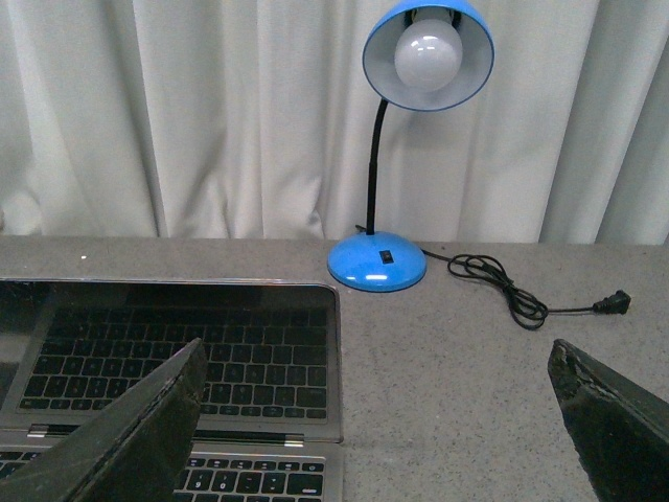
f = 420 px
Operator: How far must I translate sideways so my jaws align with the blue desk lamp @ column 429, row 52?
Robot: 7.3 cm right.
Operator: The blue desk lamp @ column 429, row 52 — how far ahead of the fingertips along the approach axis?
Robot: 32.5 cm.
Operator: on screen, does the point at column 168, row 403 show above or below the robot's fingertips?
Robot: Below.
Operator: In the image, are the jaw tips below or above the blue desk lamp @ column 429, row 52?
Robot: Below.
